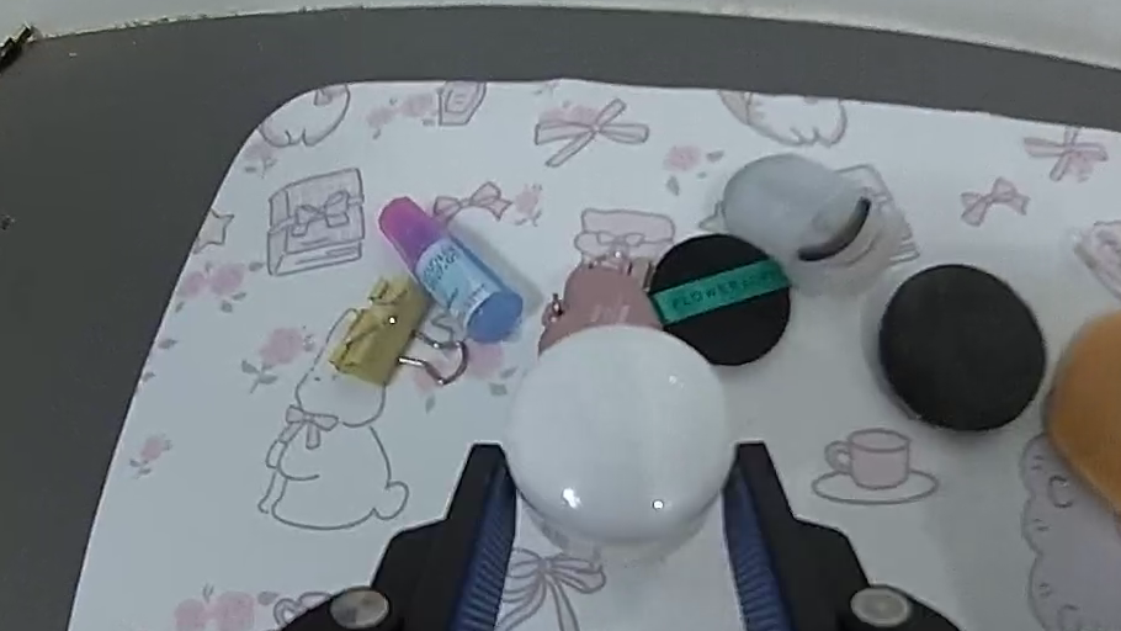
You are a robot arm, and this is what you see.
How wide must the gripper open to fit around the white ball at 617,435? (in millimeters)

Something like 35 millimetres.

What depth does the camera see the white ball at 617,435 at? (in millimeters)

Depth: 108 millimetres.

